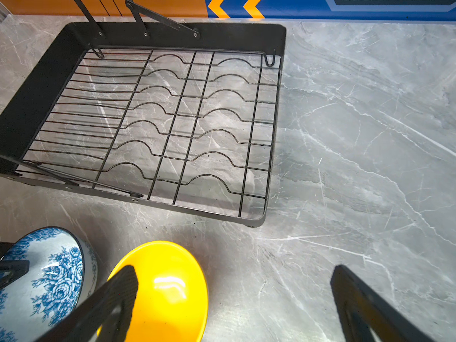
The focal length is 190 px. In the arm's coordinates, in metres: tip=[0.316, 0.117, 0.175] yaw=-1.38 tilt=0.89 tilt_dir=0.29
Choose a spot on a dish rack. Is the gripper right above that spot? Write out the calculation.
Dish rack: at (179, 94)
Going straight down, the gripper lands at: (250, 262)
Error right in the image ≈ -0.119 m
Error up in the image ≈ 0.260 m
Image right, in the arm's axes = (cos(yaw), sin(yaw)) = (cos(-1.38), sin(-1.38)) = (0.190, -0.982)
Image up, in the arm's axes = (-sin(yaw), cos(yaw)) = (0.982, 0.190)
Move = error right × image right + error up × image up = -0.119 × (0.190, -0.982) + 0.260 × (0.982, 0.190) = (0.233, 0.166) m
Target = tip + move = (0.316, 0.117) + (0.233, 0.166) = (0.549, 0.283) m
Distance to move = √(0.233² + 0.166²) = 0.286 m
Lined up (within 0.02 m)? 0.286 ≥ 0.02, so no
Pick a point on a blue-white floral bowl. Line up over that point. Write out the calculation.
Blue-white floral bowl: at (20, 312)
Going straight down, the gripper lands at: (250, 262)
Error right in the image ≈ -0.290 m
Error up in the image ≈ -0.052 m
Image right, in the arm's axes = (cos(yaw), sin(yaw)) = (cos(-1.38), sin(-1.38)) = (0.190, -0.982)
Image up, in the arm's axes = (-sin(yaw), cos(yaw)) = (0.982, 0.190)
Move = error right × image right + error up × image up = -0.290 × (0.190, -0.982) + (-0.052) × (0.982, 0.190) = (-0.106, 0.275) m
Target = tip + move = (0.316, 0.117) + (-0.106, 0.275) = (0.210, 0.392) m
Distance to move = √((-0.106)² + 0.275²) = 0.295 m
Lined up already (within 0.02 m)? 0.295 ≥ 0.02, so no
